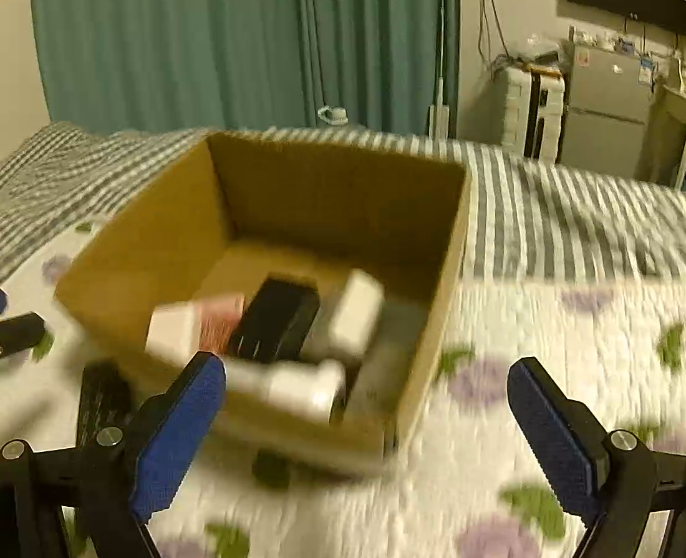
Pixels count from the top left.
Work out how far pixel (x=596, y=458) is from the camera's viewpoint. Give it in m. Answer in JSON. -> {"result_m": 0.060}
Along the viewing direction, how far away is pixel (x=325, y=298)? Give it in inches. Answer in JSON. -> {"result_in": 10.6}
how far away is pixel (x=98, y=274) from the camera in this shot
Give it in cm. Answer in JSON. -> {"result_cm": 22.1}
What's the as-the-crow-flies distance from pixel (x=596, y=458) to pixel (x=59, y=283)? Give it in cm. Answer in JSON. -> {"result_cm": 26.3}
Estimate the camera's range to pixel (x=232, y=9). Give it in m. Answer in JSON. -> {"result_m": 1.328}
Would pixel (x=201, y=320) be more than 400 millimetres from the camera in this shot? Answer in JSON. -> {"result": false}
